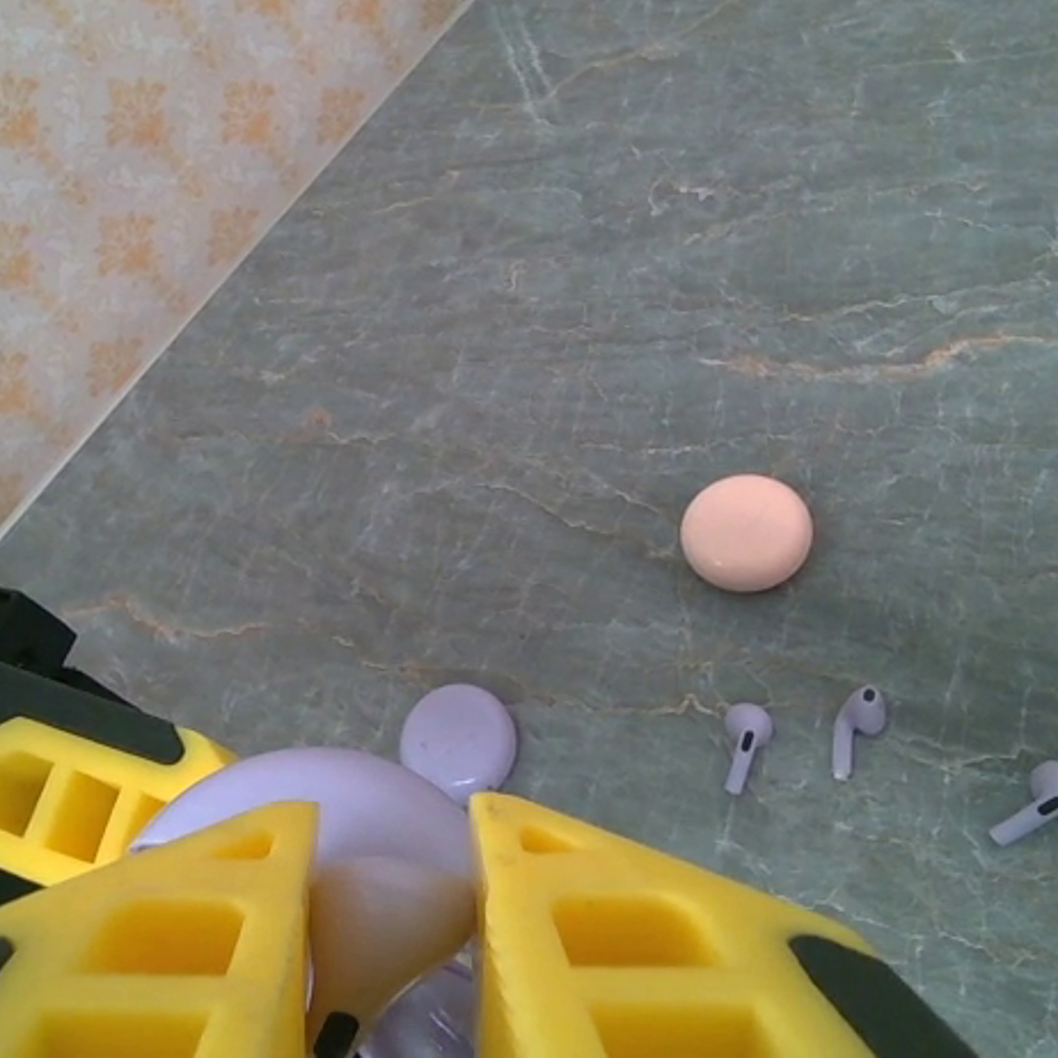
Query: If something struck the lilac earbud at pixel (749, 727) on its left as seen in the photo, would the lilac earbud at pixel (749, 727) move toward the edge or the middle of the frame?
Result: The edge
Query: To crop this photo so the pink round disc at pixel (745, 530) is cut out but the lilac round disc at pixel (456, 743) stays in, which side should be trimmed: left or right?
Result: Right
Query: To approach the pink round disc at pixel (745, 530) from the side away from the lilac round disc at pixel (456, 743), do I come in from the right or left, in the camera view?
Result: Right
